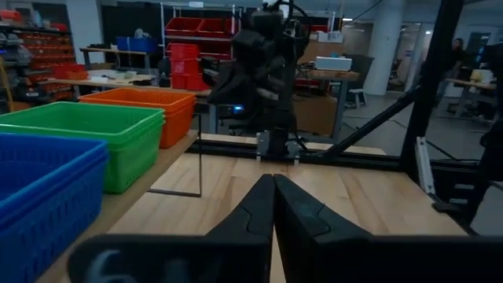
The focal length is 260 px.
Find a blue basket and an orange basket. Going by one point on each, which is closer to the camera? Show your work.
Blue basket: at (53, 201), depth ≈ 16.8 cm
Orange basket: at (181, 106), depth ≈ 40.0 cm
Compare the depths: 16.8 < 40.0
Closer: blue basket
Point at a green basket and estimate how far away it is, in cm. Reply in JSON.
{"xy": [61, 121], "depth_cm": 33.9}
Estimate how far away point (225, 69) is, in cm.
46.0
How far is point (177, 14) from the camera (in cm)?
447.0
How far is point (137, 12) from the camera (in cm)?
447.5
